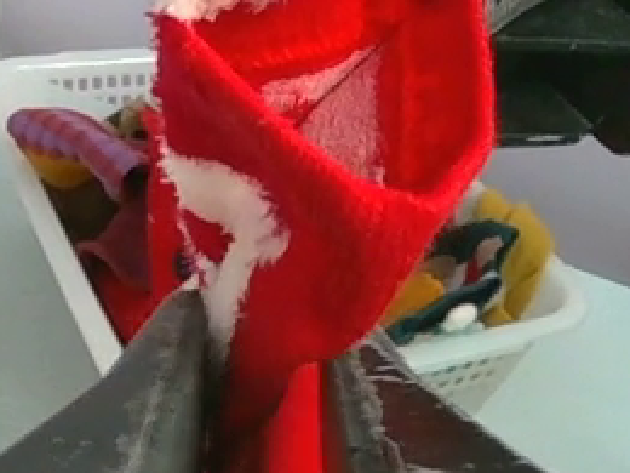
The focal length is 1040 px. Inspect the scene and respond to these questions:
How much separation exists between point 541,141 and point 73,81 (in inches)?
21.65

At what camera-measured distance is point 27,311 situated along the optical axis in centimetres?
63.5

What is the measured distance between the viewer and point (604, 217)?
82.0 centimetres

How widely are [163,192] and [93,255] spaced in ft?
0.202

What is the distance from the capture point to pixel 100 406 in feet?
0.330

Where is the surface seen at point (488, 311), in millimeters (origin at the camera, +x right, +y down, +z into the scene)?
(88, 38, 540)

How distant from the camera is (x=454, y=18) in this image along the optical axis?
145mm

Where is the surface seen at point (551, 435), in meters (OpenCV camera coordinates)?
(0.137, 0.116, 0.621)

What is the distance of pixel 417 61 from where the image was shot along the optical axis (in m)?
0.146

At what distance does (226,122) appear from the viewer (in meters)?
0.118

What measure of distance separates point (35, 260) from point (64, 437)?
2.002 ft

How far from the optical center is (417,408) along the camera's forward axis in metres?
0.100

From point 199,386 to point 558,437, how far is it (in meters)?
0.537

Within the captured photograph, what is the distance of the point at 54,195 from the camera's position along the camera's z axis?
585 millimetres

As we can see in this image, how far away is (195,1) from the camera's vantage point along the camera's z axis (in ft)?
0.396

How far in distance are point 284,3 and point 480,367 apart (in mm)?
431

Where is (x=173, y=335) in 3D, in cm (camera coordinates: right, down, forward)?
(-1.7, 1.2, 12.3)
